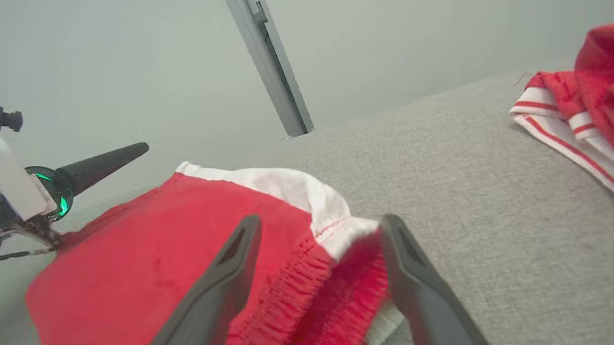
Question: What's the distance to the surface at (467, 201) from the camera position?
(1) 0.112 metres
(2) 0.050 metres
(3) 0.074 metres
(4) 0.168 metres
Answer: 4

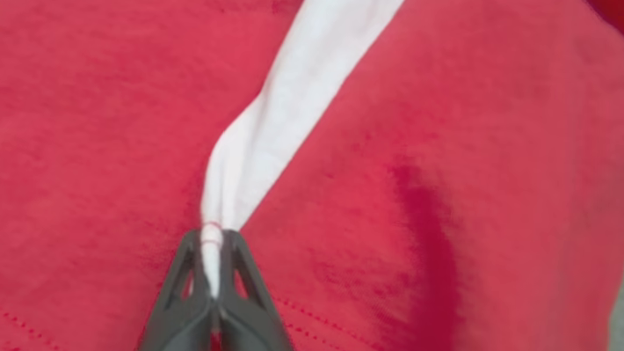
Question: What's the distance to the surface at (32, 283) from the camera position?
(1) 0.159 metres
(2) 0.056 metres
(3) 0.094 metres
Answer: 3

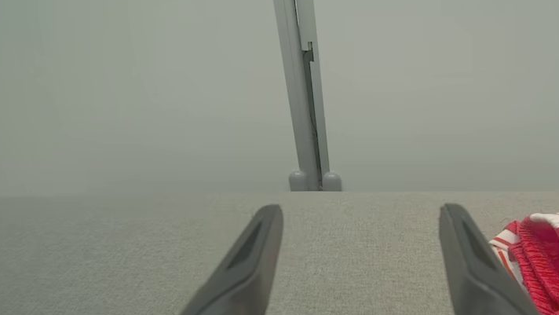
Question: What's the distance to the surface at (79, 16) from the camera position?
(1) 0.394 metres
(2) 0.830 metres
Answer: 2

